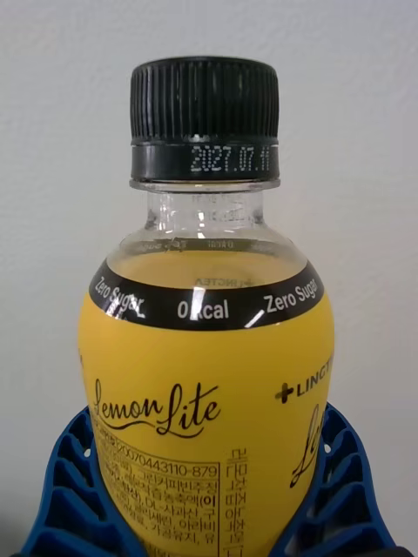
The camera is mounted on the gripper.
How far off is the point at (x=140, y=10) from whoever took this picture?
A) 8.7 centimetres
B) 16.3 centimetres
B

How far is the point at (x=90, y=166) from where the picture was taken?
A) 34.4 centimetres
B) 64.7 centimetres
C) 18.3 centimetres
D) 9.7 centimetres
C

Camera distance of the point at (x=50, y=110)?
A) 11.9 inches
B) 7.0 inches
B

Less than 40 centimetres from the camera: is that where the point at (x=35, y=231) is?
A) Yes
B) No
A

